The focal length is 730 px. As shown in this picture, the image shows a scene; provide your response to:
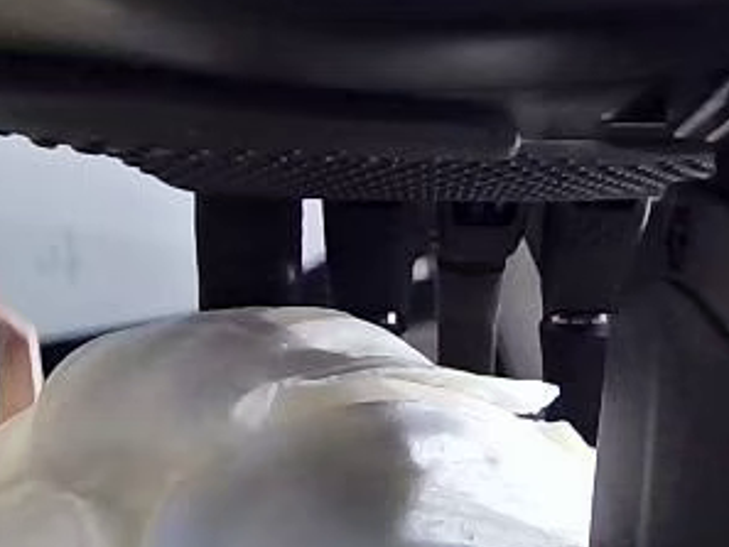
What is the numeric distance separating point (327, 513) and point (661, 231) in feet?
0.134

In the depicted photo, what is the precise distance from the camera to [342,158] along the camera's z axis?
7.6 cm

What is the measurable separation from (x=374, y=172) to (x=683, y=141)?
0.033 m

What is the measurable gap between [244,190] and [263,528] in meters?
0.043

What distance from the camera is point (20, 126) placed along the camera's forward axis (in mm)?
66

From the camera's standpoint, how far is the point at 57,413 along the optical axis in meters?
0.090

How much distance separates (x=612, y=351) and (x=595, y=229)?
0.211 ft

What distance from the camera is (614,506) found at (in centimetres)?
6.1

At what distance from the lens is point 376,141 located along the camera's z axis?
63 mm

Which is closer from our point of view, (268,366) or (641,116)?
(641,116)

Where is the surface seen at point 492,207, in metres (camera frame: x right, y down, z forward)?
(0.022, -0.011, 0.127)

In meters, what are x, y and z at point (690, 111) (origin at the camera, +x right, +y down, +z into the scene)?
(0.025, -0.012, 0.055)

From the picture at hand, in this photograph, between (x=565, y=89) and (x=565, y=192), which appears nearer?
(x=565, y=89)

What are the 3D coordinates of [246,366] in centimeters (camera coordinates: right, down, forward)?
(-1.4, 1.1, 8.8)

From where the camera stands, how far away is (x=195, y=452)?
7.8 cm

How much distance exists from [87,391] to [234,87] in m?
0.048

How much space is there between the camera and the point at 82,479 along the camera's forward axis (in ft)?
0.268

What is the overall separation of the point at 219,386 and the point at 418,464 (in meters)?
0.026

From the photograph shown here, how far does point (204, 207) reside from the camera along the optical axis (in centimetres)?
12.4

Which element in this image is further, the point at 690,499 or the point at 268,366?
the point at 268,366

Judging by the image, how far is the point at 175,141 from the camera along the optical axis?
0.217 feet
